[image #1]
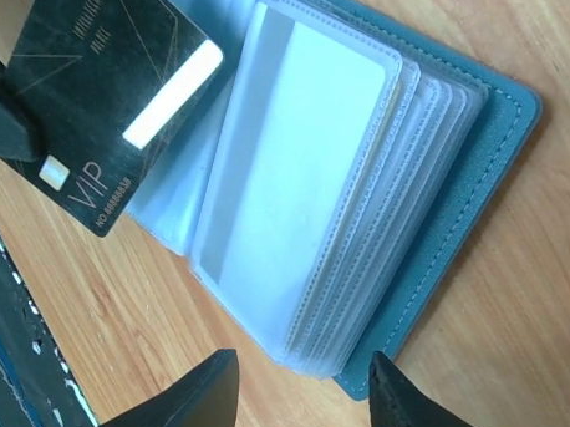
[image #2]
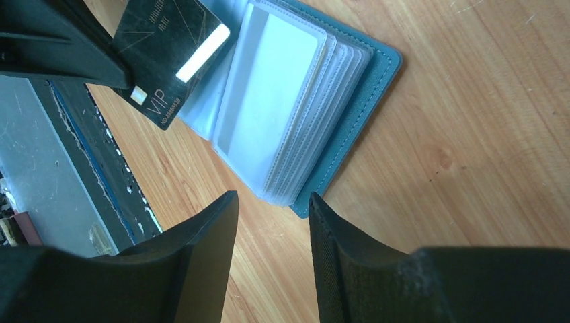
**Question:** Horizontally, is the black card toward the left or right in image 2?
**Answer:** Left.

